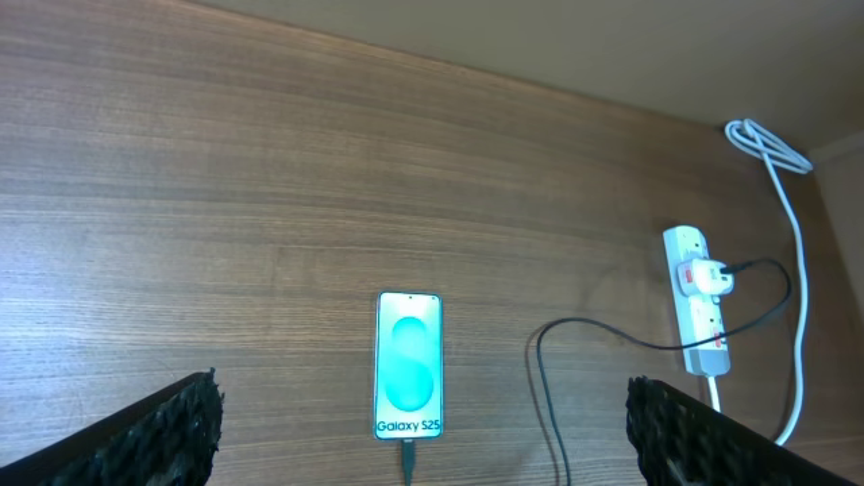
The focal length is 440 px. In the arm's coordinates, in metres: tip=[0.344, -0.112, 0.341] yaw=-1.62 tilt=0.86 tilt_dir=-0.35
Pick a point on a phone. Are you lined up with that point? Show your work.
Phone: at (409, 335)
Where the gripper would land if lowered vertically: (305, 401)
Offset right in the image ≈ 0.099 m
Offset up in the image ≈ 0.068 m
Image right, in the arm's axes = (cos(yaw), sin(yaw)) = (cos(-1.62), sin(-1.62)) = (-0.049, -0.999)
Image up, in the arm's axes = (-sin(yaw), cos(yaw)) = (0.999, -0.049)
Move = offset right × image right + offset up × image up = 0.099 × (-0.049, -0.999) + 0.068 × (0.999, -0.049) = (0.063, -0.102) m
Target = tip + move = (0.344, -0.112) + (0.063, -0.102) = (0.407, -0.214) m
Distance to move = √(0.063² + (-0.102)²) = 0.120 m
Lined up (within 0.02 m)? 0.120 ≥ 0.02, so no
